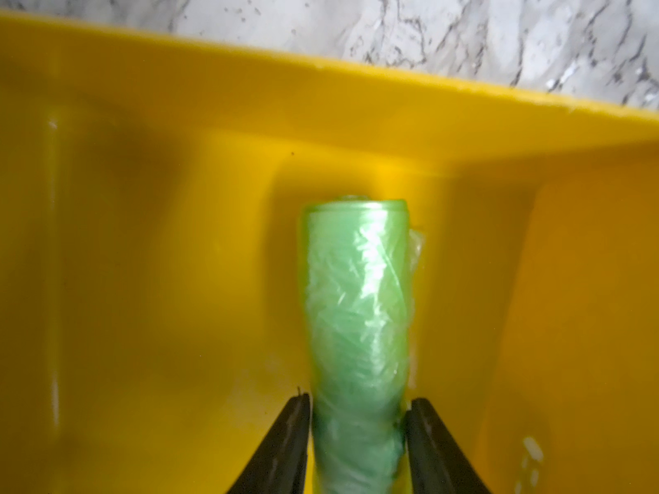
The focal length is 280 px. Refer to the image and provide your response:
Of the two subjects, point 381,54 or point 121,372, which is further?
point 121,372

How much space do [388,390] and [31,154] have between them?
0.163 m

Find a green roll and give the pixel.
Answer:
[357,299]

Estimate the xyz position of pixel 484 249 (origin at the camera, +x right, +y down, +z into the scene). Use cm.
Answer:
(6.2, 0.1, 10.4)

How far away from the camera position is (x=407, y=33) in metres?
0.102

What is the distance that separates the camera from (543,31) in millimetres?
94

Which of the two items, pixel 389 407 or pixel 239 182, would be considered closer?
pixel 389 407

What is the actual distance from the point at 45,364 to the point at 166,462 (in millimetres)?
68

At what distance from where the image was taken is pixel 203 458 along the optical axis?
0.134 m

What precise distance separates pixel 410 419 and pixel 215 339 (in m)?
0.088

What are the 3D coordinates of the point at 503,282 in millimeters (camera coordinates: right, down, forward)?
(70, 13, 104)

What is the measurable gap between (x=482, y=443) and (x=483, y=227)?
85mm

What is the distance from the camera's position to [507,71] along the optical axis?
9.7 cm

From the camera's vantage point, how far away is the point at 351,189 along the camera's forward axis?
0.363ft

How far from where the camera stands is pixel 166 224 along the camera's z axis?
4.92 inches

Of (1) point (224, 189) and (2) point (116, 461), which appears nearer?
(1) point (224, 189)

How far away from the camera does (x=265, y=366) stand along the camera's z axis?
126 millimetres

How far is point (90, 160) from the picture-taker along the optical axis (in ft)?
0.418
